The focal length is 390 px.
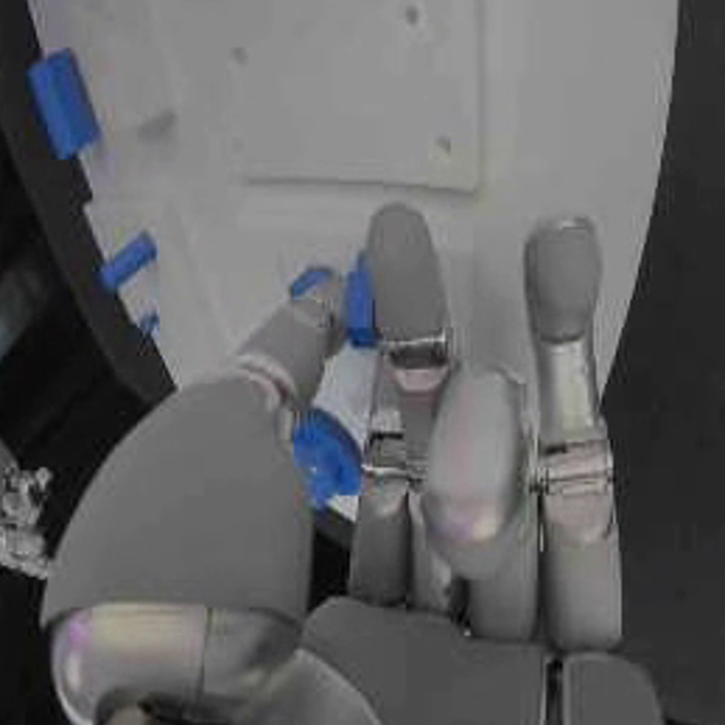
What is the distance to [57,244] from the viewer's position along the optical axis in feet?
1.445

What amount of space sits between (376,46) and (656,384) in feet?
0.409

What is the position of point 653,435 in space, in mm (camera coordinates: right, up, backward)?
(111, -21, -117)

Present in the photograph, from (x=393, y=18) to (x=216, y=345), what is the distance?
0.210 meters

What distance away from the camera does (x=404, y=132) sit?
0.335ft

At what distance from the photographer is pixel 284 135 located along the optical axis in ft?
0.413

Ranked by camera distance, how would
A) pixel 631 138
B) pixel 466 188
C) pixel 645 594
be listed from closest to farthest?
pixel 631 138 < pixel 466 188 < pixel 645 594

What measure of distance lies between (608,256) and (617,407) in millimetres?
52

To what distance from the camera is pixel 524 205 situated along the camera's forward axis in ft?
0.333

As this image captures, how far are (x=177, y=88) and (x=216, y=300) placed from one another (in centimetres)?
10.7

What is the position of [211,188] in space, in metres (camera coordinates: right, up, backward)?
(-0.076, 0.071, -0.173)

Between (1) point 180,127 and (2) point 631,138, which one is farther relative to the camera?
(1) point 180,127

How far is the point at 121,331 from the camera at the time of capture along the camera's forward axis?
44.2 cm

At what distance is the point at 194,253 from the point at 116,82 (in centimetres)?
9.3

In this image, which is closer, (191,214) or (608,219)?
(608,219)

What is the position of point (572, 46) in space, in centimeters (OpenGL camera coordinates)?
(5.2, 6.3, -7.3)

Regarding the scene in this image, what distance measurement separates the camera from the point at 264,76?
11.6 centimetres

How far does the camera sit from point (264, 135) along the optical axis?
5.15 inches

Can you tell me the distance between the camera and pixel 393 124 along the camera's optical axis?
0.102m

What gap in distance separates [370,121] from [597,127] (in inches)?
2.53

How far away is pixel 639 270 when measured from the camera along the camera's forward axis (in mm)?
95

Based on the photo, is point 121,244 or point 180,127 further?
point 121,244

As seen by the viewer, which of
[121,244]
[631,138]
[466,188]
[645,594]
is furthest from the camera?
[121,244]
